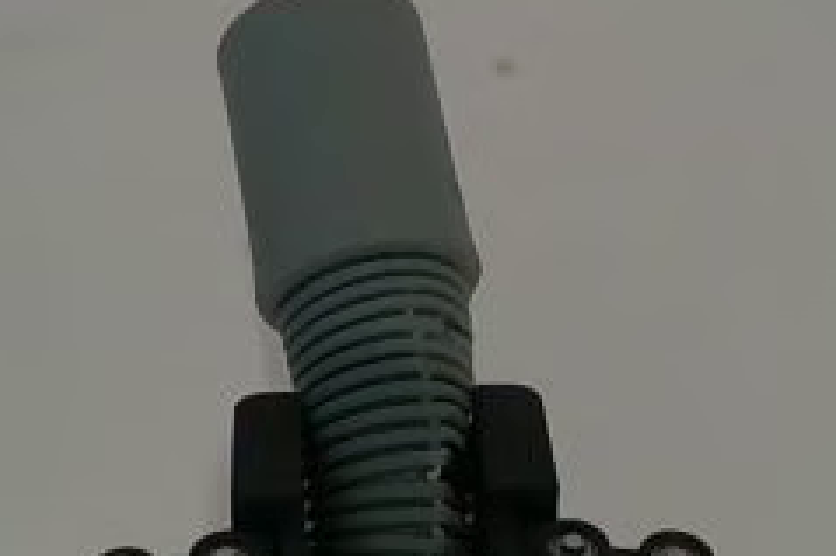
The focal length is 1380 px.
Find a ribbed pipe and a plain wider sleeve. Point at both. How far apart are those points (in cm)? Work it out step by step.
Ribbed pipe: at (397, 403), depth ≈ 16.6 cm
Plain wider sleeve: at (337, 138), depth ≈ 17.5 cm
Difference in the image plane ≈ 3.4 cm
Depth difference = 17.5 − 16.6 = 0.9 cm
Distance = √(difference in the image plane² + depth difference²) = √(3.4² + 0.9²) = 3.5 cm
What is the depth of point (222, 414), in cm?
26.3
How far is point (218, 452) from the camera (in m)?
0.26
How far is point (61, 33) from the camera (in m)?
0.32
